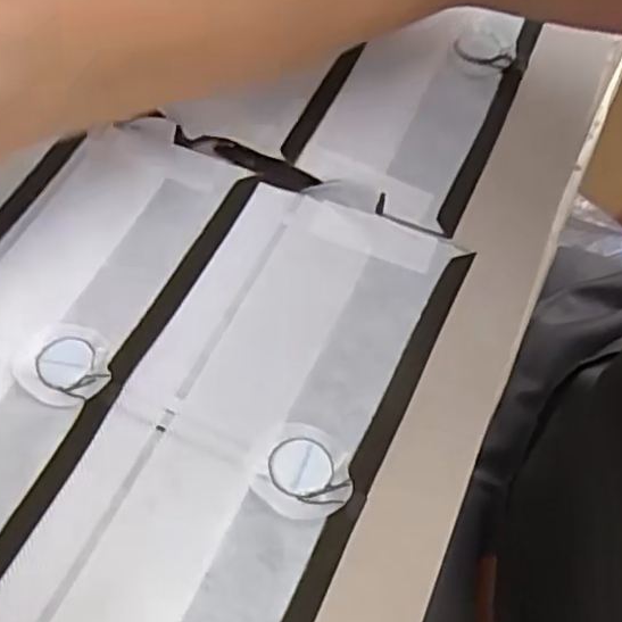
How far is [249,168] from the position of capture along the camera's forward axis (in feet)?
1.003

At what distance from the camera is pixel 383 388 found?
26.0cm

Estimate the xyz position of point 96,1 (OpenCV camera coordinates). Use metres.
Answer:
(-0.064, -0.090, 0.213)

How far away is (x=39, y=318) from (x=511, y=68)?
0.250m

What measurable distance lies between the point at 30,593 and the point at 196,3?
0.203 metres

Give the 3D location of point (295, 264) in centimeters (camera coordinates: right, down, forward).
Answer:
(-0.8, -1.8, 28.7)

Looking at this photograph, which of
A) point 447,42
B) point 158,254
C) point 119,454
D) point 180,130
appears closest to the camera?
point 119,454

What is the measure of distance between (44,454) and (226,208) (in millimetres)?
128

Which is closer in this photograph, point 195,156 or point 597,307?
point 195,156

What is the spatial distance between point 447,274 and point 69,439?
6.36 inches

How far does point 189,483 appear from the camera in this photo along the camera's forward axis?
0.745 feet

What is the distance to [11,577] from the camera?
19.9 centimetres

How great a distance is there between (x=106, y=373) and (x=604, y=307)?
0.428 metres

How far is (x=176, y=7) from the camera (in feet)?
0.792

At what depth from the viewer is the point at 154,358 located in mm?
251

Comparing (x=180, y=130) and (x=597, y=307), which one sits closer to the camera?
(x=180, y=130)

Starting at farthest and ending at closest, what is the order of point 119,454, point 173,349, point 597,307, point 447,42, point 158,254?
point 597,307 → point 447,42 → point 158,254 → point 173,349 → point 119,454

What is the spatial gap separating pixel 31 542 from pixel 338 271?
157mm

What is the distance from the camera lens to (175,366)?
0.251 meters

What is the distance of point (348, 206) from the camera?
0.302 m

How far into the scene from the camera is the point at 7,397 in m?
0.232

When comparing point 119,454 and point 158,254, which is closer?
point 119,454

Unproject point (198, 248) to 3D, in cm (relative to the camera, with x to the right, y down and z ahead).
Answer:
(-4.6, -2.5, 28.3)
